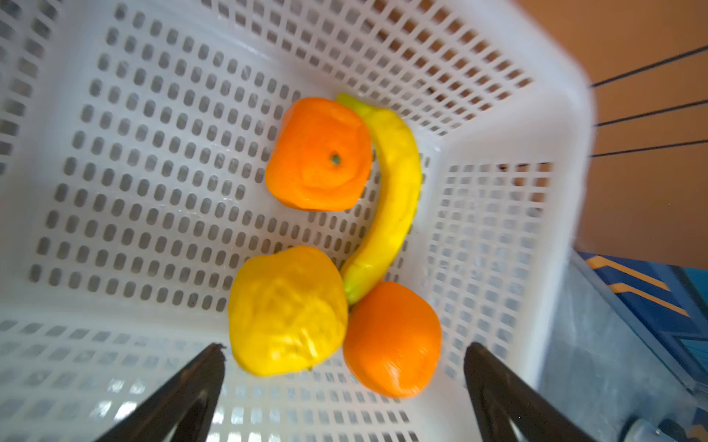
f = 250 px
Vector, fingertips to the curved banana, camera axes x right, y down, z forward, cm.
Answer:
(1.8, -1.7, 9.5)
